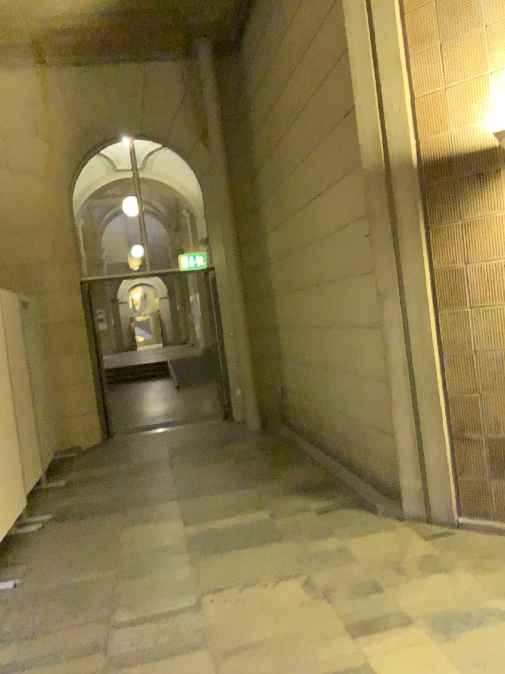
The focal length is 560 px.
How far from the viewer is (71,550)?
3.79 metres

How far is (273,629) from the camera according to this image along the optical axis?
8.41ft

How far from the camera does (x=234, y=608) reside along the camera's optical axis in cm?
279

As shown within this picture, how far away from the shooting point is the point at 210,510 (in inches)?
168

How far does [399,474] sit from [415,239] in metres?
1.49

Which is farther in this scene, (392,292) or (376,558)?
(392,292)

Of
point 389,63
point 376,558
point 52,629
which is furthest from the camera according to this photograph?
point 389,63

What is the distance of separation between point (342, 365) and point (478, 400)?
1.75 metres

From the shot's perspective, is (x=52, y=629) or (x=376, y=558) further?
(x=376, y=558)

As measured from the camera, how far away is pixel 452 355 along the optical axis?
3359mm

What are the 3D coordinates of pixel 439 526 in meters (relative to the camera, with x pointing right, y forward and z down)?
(1.16, 3.45, 1.21)

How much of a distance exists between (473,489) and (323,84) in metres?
3.27

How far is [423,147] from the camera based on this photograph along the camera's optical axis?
3.33 meters

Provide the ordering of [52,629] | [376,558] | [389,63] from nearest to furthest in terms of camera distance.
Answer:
[52,629] → [376,558] → [389,63]

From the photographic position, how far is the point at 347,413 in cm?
487

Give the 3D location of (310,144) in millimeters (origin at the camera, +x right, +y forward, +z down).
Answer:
(522, 4965, -1631)

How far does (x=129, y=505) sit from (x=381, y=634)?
266 cm

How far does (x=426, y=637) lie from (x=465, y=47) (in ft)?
9.81

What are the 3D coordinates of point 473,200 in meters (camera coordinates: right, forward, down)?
(1.25, 3.16, -0.73)

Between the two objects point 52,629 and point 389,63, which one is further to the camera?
point 389,63

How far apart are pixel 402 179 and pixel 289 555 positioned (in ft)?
7.69

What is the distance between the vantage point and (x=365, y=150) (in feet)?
11.5

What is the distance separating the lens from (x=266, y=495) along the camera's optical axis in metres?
4.51
